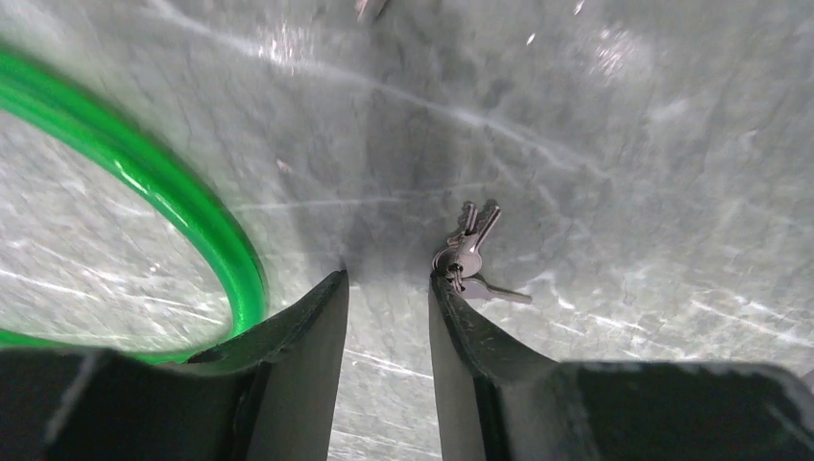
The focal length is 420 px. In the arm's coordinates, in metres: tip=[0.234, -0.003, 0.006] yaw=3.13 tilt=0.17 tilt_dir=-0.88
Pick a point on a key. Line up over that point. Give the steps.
Key: at (476, 290)
Where the gripper would land: (389, 277)
Offset right in the image ≈ 0.031 m
Offset up in the image ≈ -0.002 m
Image right, in the arm's axes = (cos(yaw), sin(yaw)) = (cos(3.13), sin(3.13)) = (-1.000, 0.012)
Image up, in the arm's axes = (-sin(yaw), cos(yaw)) = (-0.012, -1.000)
Move = offset right × image right + offset up × image up = 0.031 × (-1.000, 0.012) + (-0.002) × (-0.012, -1.000) = (-0.031, 0.002) m
Target = tip + move = (0.234, -0.003) + (-0.031, 0.002) = (0.203, -0.001) m
Distance to move = √((-0.031)² + 0.002²) = 0.031 m
Already lined up (within 0.02 m)? 0.031 ≥ 0.02, so no
